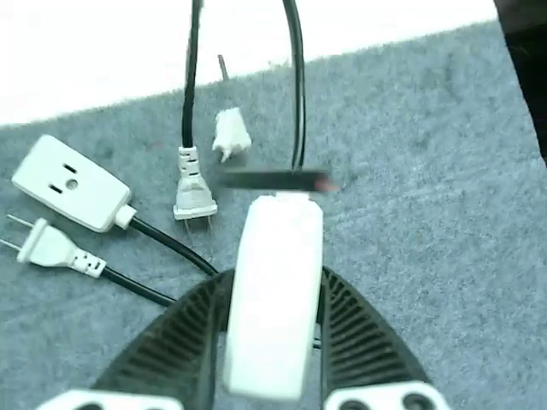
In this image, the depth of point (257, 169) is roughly 241 millimeters.
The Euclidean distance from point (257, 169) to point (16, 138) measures 133 millimeters.
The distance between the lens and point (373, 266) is 259 millimeters.
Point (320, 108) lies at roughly 253 millimeters from the camera.
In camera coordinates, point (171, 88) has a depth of 230 millimeters.
